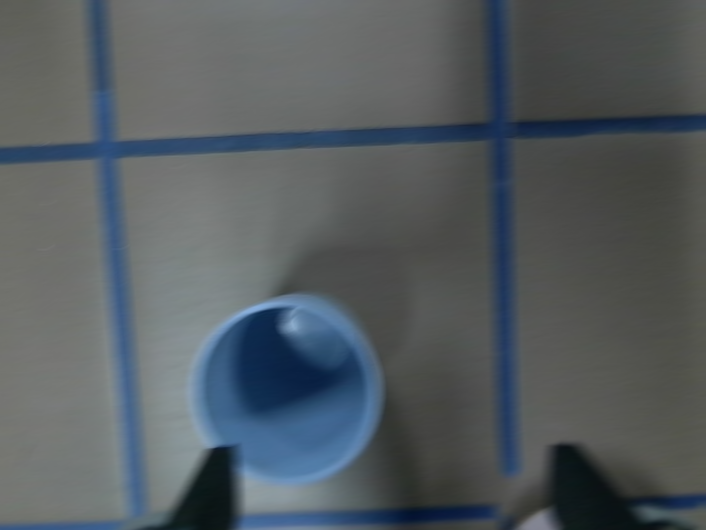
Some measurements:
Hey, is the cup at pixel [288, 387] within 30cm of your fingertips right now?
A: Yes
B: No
A
